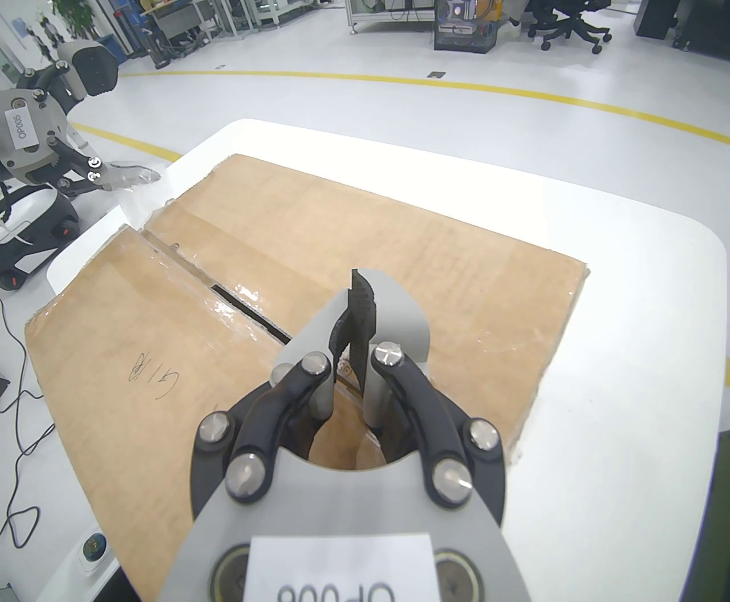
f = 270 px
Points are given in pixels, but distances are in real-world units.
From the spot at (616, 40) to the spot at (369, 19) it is 2.36 m.
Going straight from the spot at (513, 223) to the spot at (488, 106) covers 1.80 m.
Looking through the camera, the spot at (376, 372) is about 0.08 m away.
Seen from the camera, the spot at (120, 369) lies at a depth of 0.15 m.
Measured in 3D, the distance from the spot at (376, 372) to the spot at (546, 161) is 1.69 m.
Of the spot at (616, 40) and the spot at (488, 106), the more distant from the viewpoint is the spot at (616, 40).
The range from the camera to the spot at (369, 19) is 2.76 m.
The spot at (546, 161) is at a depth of 1.31 m.
